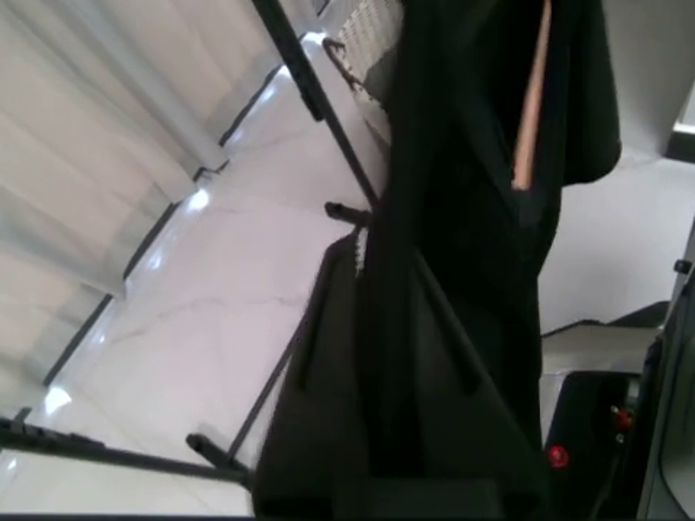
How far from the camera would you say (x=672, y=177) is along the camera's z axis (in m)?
1.104

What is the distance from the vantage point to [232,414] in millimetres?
1182

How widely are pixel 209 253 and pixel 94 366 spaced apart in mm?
487

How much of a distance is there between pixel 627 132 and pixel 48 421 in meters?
1.781

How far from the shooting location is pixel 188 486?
112.5 centimetres

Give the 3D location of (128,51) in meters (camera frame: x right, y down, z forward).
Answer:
(-0.603, -0.576, 1.270)

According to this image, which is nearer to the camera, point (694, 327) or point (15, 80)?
point (694, 327)

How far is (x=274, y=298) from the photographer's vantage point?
4.308 ft

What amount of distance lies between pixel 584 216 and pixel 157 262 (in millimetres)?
1254

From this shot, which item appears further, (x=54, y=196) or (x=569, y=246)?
(x=54, y=196)

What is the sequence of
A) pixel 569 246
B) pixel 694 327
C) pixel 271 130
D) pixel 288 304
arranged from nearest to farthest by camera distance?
pixel 694 327, pixel 569 246, pixel 288 304, pixel 271 130

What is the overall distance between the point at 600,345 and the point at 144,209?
4.502 ft

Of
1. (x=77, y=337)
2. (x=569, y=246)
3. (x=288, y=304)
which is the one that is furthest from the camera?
(x=77, y=337)

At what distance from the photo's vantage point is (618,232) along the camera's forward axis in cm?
107.8

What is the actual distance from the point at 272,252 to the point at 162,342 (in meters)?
0.418

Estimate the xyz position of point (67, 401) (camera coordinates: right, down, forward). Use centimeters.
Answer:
(-84.2, 42.5, 138.0)

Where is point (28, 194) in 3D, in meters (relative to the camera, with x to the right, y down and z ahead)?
(-0.883, -0.182, 1.265)

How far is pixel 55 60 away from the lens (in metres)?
1.184

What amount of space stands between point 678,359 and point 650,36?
135.5 centimetres

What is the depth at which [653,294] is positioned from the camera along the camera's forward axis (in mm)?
987

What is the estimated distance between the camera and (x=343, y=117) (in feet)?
5.158

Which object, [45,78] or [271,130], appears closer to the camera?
[45,78]

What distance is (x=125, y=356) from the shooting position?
138.8 centimetres
